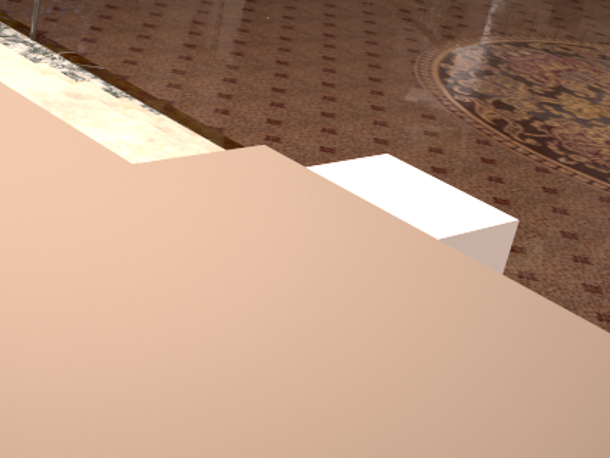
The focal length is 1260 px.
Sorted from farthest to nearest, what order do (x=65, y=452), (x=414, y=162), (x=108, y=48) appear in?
(x=108, y=48)
(x=414, y=162)
(x=65, y=452)

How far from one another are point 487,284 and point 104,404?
183 centimetres

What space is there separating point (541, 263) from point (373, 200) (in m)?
2.23

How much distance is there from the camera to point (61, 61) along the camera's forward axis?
7.51 meters

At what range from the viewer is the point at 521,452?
3754 millimetres

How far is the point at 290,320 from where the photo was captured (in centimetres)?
420

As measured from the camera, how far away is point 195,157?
540 centimetres

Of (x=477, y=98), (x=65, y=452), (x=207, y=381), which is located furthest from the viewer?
(x=477, y=98)

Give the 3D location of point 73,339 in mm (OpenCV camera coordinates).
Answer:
(-699, 335, 3778)

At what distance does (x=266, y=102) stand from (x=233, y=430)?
6.16m

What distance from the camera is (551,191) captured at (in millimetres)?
8956

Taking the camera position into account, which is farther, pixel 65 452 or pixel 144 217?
pixel 144 217

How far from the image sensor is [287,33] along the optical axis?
11459 mm

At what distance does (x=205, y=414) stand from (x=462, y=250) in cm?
241

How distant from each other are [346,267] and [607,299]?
3.17 metres

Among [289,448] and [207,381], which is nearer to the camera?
[289,448]

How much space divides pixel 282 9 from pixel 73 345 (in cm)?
887

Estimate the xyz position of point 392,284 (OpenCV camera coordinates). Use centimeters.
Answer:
(31, 20, 463)

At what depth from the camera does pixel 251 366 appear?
387cm

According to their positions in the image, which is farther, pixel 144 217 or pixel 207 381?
pixel 144 217

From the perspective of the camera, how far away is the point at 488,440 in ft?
12.4

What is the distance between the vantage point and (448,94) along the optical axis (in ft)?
35.2

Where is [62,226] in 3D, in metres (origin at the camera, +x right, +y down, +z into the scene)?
(-0.87, -0.01, 4.49)
